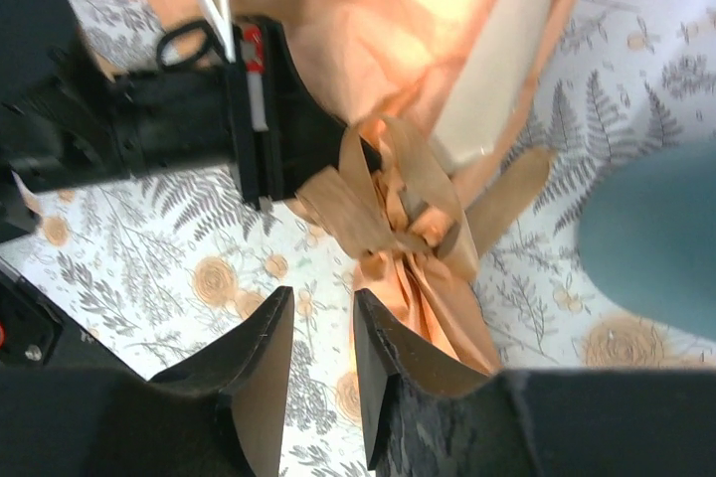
Prompt: Width of the flower near <214, 280> please. No need to be exact.
Response: approx. 4 cm

Prompt: Tell me how far into the scene the flower near <214, 280> sits, measured from the camera. No need to be exact.
Response: approx. 35 cm

